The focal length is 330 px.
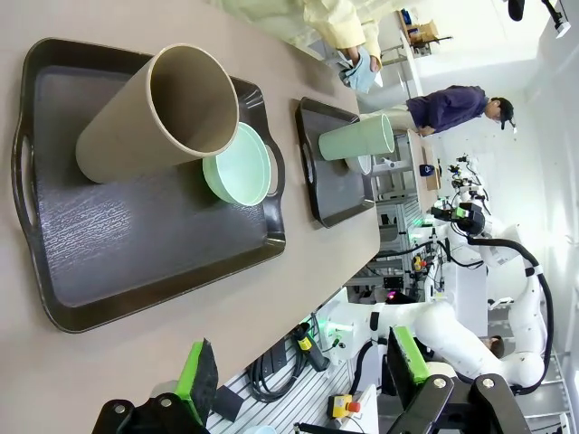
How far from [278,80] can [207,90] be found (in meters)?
0.42

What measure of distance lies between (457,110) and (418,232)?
1094 mm

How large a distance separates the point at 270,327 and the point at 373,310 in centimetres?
52.1

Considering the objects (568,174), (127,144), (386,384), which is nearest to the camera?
(127,144)

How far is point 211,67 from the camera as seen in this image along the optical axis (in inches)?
9.27

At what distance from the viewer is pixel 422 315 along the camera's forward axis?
851 mm

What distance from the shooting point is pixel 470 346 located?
2.624ft

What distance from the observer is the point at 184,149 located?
0.20m

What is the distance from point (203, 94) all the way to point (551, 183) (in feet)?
15.85

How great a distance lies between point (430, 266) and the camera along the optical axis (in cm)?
248.4

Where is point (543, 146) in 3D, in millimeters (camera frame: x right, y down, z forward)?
(3484, -1053, 3459)

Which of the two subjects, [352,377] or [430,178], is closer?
[352,377]

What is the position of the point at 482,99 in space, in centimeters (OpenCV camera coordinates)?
(168.4, -107.0, 237.7)

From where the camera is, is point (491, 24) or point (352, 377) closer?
point (352, 377)

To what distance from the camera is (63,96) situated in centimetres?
26.3

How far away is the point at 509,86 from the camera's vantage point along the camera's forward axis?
3360 mm

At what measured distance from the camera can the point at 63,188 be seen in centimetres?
26.5

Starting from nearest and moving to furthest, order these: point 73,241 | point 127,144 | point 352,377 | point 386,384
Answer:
point 127,144 → point 73,241 → point 352,377 → point 386,384

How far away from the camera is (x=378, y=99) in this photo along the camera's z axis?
390.7cm

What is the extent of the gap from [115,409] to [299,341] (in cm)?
79.0

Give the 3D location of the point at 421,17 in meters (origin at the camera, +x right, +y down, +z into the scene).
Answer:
(1.946, -3.025, 3.908)

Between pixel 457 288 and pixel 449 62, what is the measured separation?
2.73 metres

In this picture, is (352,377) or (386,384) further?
(386,384)
